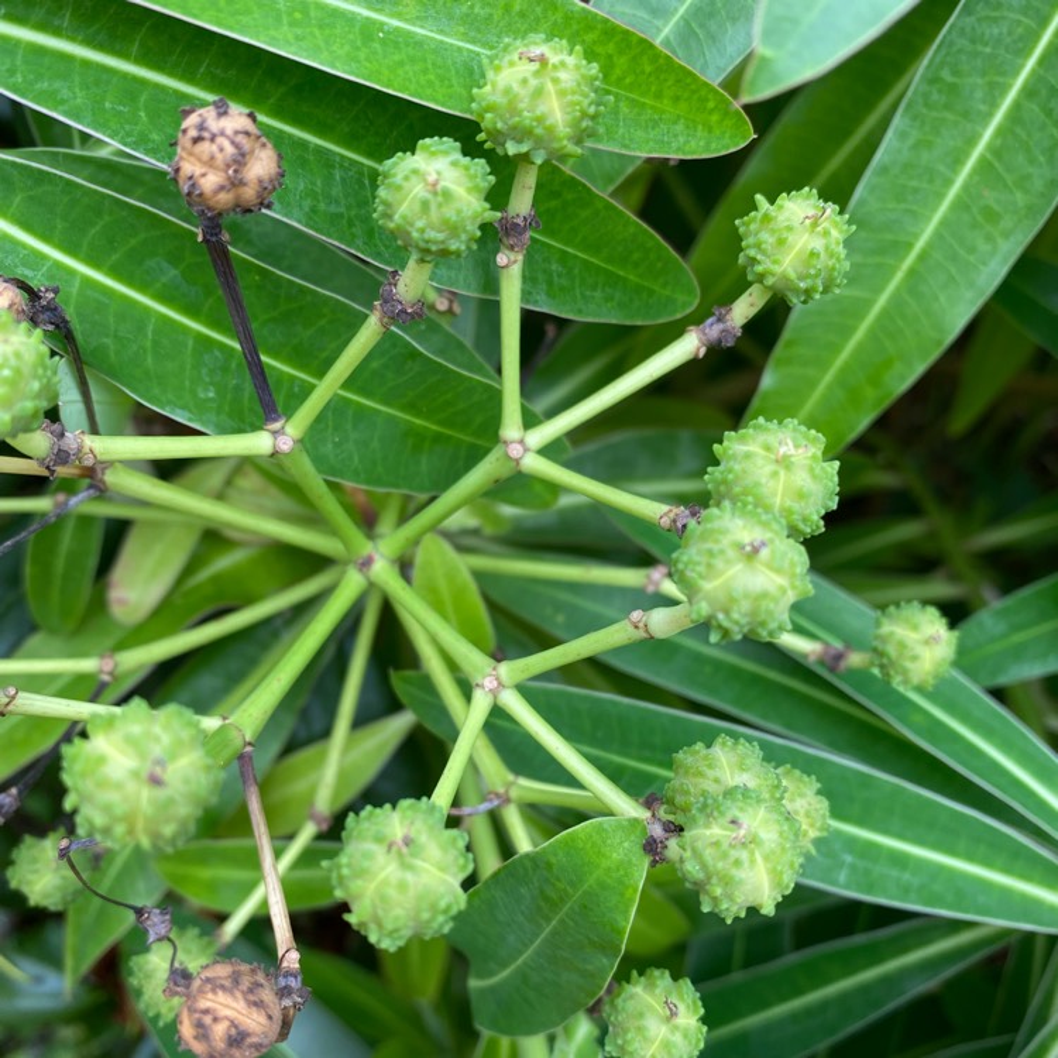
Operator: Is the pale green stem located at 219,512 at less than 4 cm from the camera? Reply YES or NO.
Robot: NO
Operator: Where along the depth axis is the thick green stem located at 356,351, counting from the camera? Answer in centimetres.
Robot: 9.1
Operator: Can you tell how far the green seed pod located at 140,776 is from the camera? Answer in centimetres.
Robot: 7.9
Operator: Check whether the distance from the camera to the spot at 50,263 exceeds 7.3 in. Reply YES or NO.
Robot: NO
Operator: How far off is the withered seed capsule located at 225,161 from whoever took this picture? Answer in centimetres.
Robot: 8.4
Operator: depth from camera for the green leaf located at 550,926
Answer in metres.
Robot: 0.094
